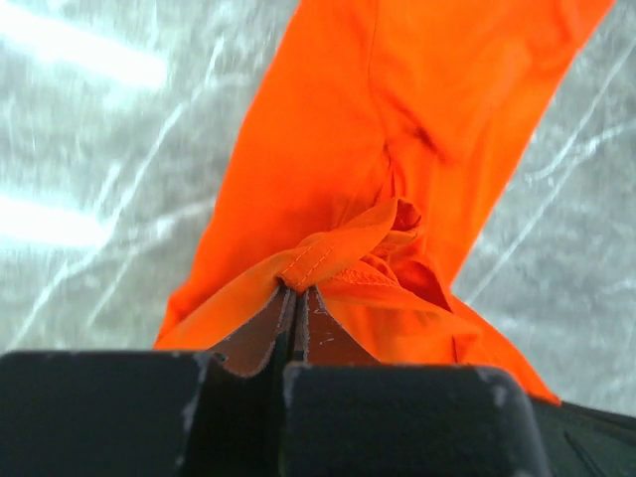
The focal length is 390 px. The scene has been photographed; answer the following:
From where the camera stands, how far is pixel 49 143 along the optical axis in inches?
8.46

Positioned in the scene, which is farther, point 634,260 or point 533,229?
point 634,260

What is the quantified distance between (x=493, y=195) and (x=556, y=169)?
0.285 ft

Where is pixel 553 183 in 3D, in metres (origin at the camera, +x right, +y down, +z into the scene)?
(0.218, -0.053, 0.356)

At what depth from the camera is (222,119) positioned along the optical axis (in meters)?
0.24

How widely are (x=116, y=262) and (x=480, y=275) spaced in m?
0.30

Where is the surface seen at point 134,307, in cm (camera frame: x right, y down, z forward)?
(-12.1, 4.4, 25.7)

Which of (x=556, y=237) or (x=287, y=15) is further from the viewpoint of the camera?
(x=556, y=237)

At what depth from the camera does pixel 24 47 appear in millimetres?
200

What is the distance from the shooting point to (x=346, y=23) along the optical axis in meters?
0.24

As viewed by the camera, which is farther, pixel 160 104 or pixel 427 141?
pixel 427 141

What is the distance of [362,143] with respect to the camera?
26.2 cm

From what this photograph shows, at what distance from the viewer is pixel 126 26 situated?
0.21m

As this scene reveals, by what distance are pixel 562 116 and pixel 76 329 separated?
1.365 feet

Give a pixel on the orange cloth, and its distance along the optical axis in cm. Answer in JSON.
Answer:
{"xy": [397, 149], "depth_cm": 27.3}

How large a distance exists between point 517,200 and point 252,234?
9.53 inches

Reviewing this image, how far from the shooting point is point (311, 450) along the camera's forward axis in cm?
2.9

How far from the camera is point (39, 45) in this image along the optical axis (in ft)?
0.66
